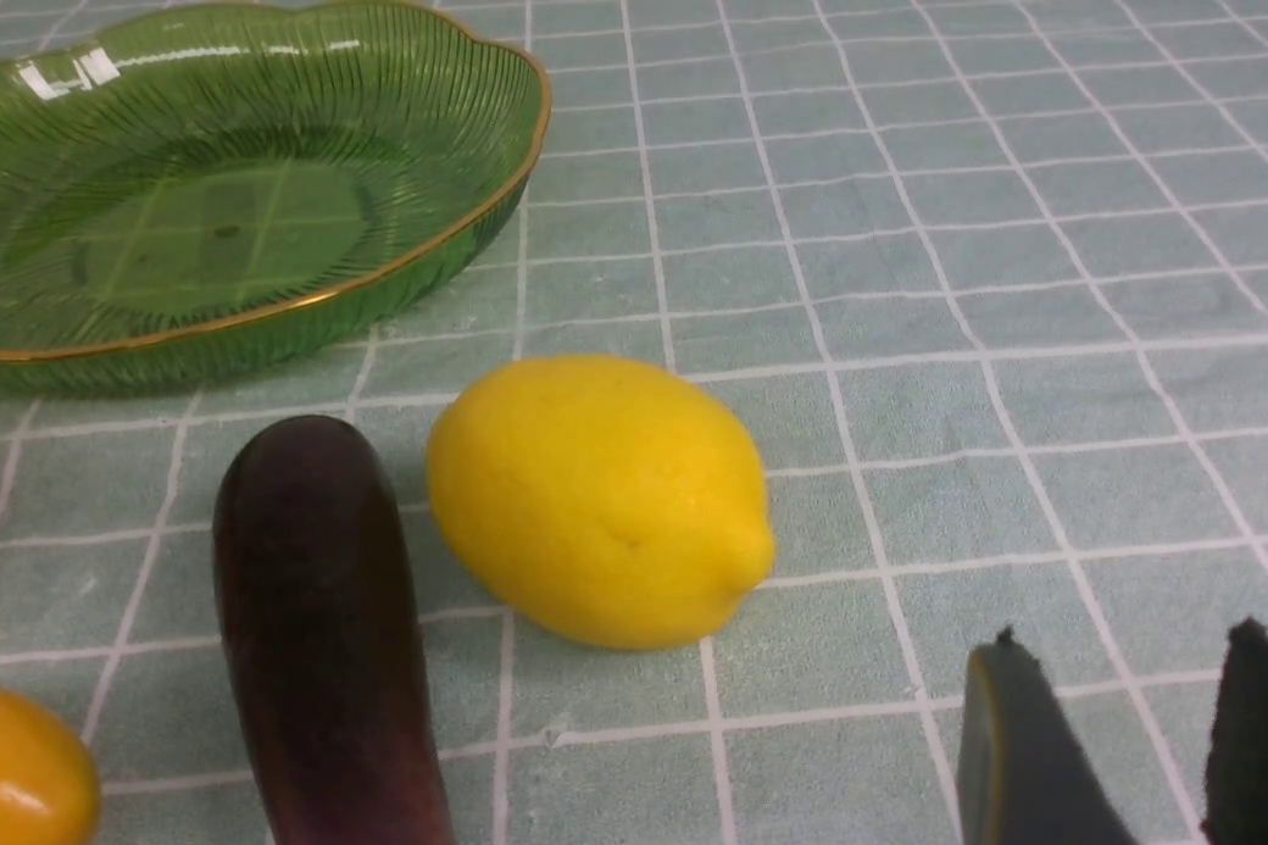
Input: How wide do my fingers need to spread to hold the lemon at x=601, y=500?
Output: 7.9cm
